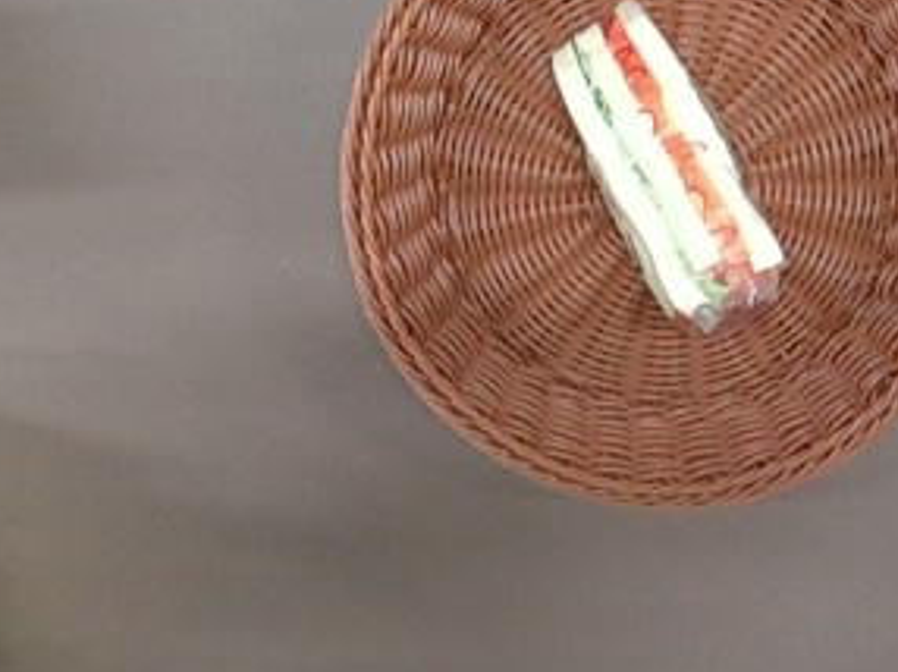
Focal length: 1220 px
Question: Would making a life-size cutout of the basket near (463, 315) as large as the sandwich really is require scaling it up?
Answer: no

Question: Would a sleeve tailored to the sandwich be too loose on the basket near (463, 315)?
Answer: no

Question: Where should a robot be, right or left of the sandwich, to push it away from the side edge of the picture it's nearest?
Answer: right

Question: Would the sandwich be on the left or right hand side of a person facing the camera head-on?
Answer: left

